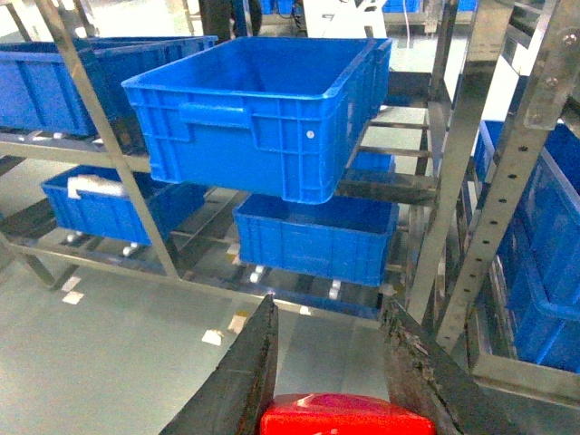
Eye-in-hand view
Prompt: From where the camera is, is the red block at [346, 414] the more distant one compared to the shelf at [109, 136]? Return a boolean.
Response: False

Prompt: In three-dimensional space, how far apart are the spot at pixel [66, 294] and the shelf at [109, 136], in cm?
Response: 91.2 centimeters

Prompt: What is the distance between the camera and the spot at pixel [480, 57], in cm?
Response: 47.1 centimeters

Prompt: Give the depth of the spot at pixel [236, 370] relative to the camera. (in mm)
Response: 71 millimeters

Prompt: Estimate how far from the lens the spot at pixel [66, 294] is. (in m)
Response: 1.376 meters

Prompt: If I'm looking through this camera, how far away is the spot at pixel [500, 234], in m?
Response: 0.676 meters

